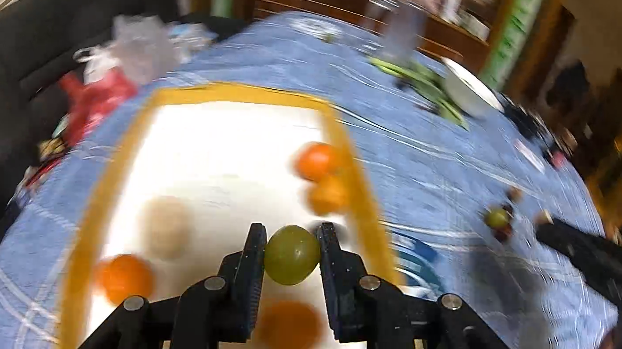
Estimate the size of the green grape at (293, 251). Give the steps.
Actual span ~ 2.6 cm
Endpoints: (274, 282), (307, 230)
Apparent span = sqrt((307 - 274)**2 + (282 - 230)**2) = 62 px
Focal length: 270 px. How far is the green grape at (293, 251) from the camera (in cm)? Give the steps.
Distance from the camera = focal length * actual span / apparent span = 270 * 2.6 / 62 = 11.3 cm
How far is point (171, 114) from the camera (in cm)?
25.6
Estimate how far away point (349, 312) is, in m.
0.07
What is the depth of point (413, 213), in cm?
23.8
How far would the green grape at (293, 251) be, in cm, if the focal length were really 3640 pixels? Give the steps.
Distance from the camera = focal length * actual span / apparent span = 3640 * 2.6 / 62 = 152.6 cm
